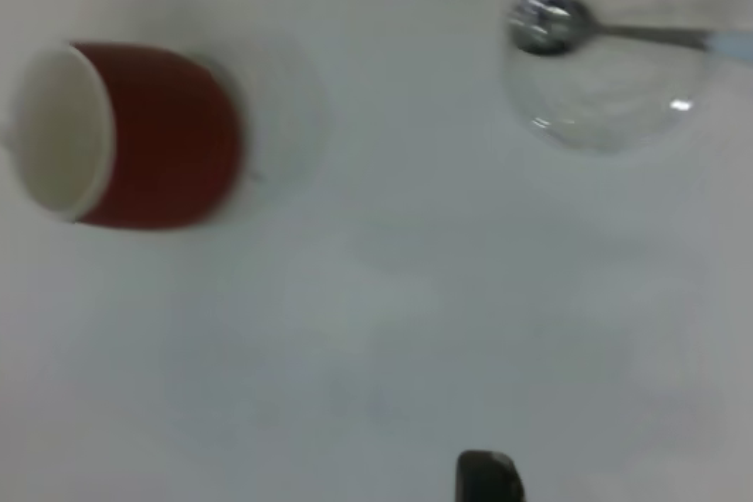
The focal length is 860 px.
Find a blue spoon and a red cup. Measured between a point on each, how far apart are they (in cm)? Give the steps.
Blue spoon: pixel (559, 21), depth ≈ 36.0 cm
Red cup: pixel (135, 136), depth ≈ 39.0 cm
Gap in the image plane ≈ 18.8 cm
Depth gap = 39.0 - 36.0 = 3.0 cm
Straight-line distance = sqrt(gap in the image plane^2 + depth gap^2) = sqrt(18.8^2 + 3.0^2) = 19.0 cm
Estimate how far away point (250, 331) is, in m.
0.467
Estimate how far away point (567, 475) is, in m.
0.373
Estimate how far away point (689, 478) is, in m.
0.344
